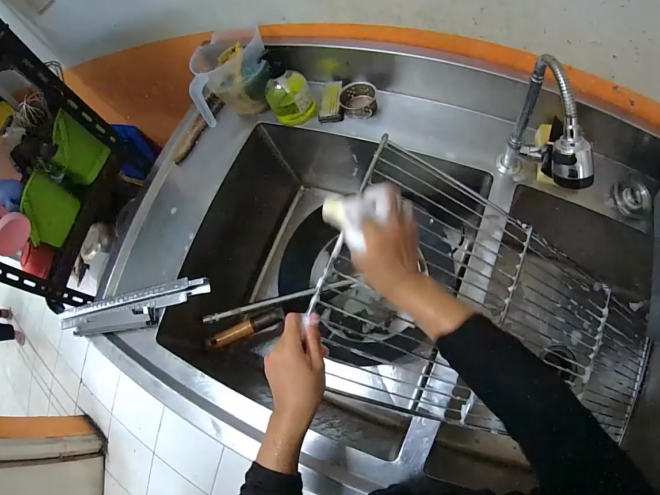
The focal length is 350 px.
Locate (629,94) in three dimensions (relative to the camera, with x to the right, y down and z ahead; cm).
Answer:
(47.0, -27.5, 38.1)

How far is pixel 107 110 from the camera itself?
1319mm

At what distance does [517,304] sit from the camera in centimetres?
48.3

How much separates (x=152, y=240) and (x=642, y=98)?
0.982m

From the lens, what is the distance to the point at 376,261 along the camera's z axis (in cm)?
38.3

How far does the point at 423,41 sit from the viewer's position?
1.723 feet

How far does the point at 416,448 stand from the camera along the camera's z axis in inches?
17.40

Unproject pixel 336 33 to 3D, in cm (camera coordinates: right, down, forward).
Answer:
(-0.4, -40.5, 58.0)

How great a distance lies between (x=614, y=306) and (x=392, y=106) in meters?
0.640

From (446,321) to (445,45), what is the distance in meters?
0.462

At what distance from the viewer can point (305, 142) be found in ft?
2.900

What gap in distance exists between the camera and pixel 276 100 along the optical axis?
2.173ft

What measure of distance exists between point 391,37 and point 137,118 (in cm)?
130.6

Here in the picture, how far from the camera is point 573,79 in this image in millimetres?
434

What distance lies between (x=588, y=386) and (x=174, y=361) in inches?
31.87

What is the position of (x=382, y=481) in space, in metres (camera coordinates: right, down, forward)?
(0.067, 0.350, 0.443)

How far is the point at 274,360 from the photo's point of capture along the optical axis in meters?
0.387
